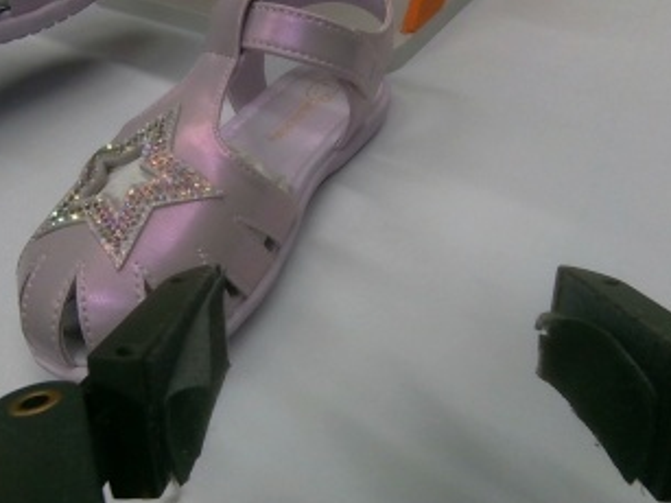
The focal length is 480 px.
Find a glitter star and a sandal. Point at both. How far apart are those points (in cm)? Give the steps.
Glitter star: at (116, 217), depth ≈ 12.1 cm
Sandal: at (186, 200), depth ≈ 12.8 cm
Offset across the image ≈ 1.7 cm
Depth offset = 12.8 - 12.1 = 0.7 cm
Straight-line distance = √(offset across the image² + depth offset²) = √(1.7² + 0.7²) = 1.8 cm
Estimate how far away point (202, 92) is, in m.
0.139
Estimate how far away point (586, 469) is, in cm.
12.3
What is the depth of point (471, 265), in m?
0.167
